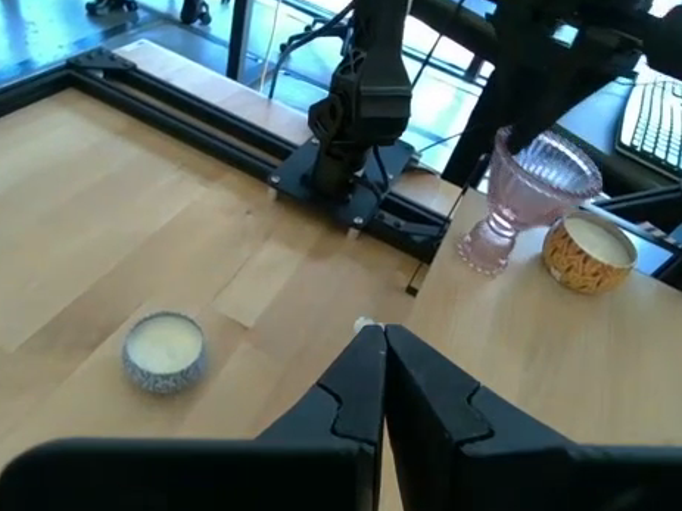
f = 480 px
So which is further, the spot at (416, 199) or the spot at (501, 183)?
The spot at (416, 199)

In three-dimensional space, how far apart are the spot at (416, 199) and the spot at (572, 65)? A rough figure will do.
36cm

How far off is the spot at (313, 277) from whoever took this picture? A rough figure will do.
50cm

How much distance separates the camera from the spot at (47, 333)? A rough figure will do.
38cm

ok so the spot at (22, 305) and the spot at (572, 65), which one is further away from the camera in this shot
The spot at (22, 305)

